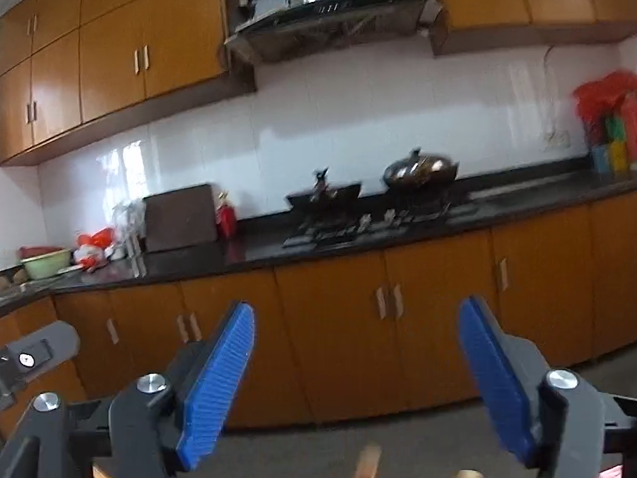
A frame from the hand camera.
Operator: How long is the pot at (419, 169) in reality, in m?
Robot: 0.29
